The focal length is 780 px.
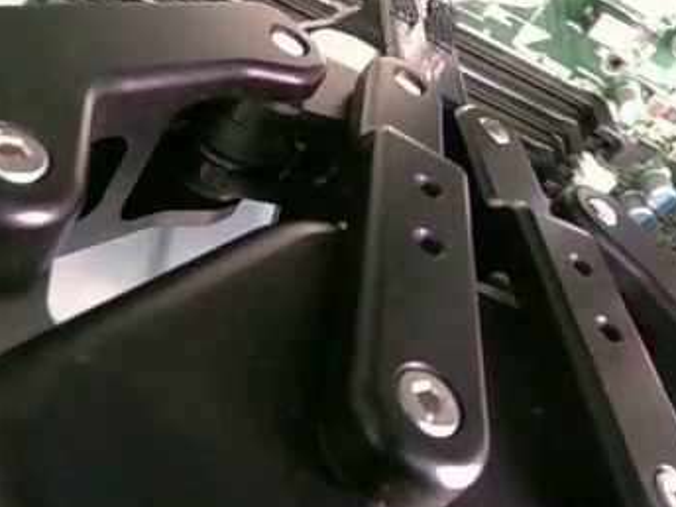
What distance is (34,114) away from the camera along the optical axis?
0.263ft

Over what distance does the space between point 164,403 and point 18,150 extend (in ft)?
0.10

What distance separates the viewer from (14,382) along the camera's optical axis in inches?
2.45

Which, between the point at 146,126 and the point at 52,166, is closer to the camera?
the point at 52,166

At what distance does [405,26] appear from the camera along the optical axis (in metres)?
0.16

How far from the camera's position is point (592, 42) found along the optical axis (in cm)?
18.9

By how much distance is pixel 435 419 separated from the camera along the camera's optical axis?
7.1 centimetres

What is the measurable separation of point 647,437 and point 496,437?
16 millimetres

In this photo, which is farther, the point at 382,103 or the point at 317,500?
the point at 382,103

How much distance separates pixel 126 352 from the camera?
2.72 inches

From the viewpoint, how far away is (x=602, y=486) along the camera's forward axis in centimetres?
7.8

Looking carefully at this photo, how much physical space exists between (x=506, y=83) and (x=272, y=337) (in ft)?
0.44

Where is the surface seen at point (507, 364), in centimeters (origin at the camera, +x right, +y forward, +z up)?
(2.0, 9.5, -1.3)

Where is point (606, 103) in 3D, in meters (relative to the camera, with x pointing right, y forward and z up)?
(0.069, 0.199, 0.039)

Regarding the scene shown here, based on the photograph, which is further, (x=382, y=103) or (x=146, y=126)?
(x=382, y=103)

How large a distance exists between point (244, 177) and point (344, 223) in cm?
2.5

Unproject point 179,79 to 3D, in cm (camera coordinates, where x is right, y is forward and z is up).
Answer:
(-2.0, 10.0, 2.3)

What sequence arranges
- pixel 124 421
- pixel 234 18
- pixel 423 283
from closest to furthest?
1. pixel 124 421
2. pixel 423 283
3. pixel 234 18

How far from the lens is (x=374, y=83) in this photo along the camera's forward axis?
12.5cm

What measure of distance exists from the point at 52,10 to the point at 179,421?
2.24 inches

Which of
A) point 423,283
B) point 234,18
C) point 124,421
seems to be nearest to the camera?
point 124,421

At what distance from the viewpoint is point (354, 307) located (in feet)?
0.26

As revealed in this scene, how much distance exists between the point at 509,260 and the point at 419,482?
0.162 ft
